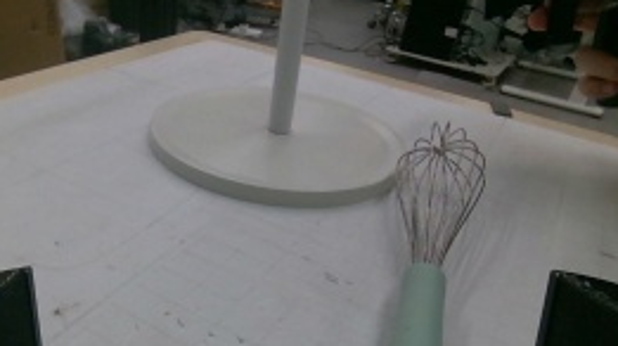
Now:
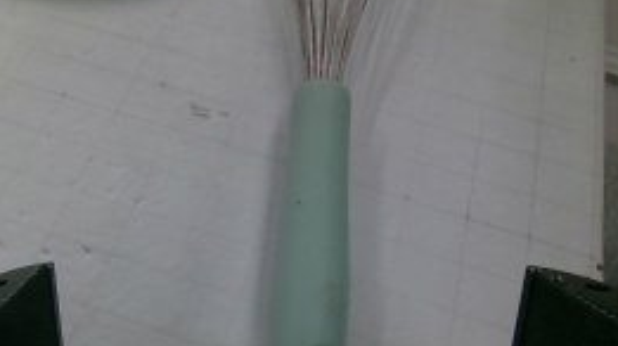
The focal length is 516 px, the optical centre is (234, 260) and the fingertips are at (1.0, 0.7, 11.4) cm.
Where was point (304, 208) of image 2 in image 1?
[411, 332]
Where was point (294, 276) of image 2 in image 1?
out of view
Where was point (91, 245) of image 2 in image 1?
[244, 338]
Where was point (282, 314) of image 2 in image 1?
out of view
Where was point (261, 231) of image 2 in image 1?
out of view
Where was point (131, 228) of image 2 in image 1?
[274, 334]
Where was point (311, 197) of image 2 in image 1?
[417, 326]
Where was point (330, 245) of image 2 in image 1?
out of view
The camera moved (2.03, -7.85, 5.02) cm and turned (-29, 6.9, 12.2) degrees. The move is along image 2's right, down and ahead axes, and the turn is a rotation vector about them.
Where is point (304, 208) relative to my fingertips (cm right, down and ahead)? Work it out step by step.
Match in image 1: (411, 332)
Lens distortion: small
With the camera's turn undone = (411, 332) rotated by (29, -6.9, -12.2) degrees = (337, 30)
Parallax in y = 30 - 208 = -178 px
Pixels from centre = 30 - 260 = -230 px
Depth = (focal length * move down - pixels from centre * move ahead) / parallax = (516 * (-7.85) - (-230) * 5.02) / (-178) = (-4050.6 - (-1154.6)) / (-178) = -2896 / (-178) = 16.3 cm
Right of the camera = (x - centre x) * depth / focal length = (304 - 234) * 16.3 / 516 = 2.2 cm
Down from the camera = (y - centre y) * depth / focal length = (208 - 260) * 16.3 / 516 = -1.6 cm
From the fingertips = (right, down, depth) - fingertips = (2.2, -1.6, 16.3) - (1.0, 0.7, 11.4) = (1.2, -2.3, 4.9) cm
Between the fingers? no
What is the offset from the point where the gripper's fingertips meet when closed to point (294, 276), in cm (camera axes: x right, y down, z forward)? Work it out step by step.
Match in image 1: out of view, so can't triangulate
Estimated depth ~ 15.4 cm
Right of the camera = (x - centre x) * depth / focal length = (294 - 234) * 15.4 / 516 = 1.8 cm
Down from the camera = (y - centre y) * depth / focal length = (276 - 260) * 15.4 / 516 = 0.5 cm
From the fingertips = (right, down, depth) - fingertips = (1.8, 0.5, 15.4) - (1.0, 0.7, 11.4) = (0.8, -0.2, 4.0) cm
Between the fingers? no
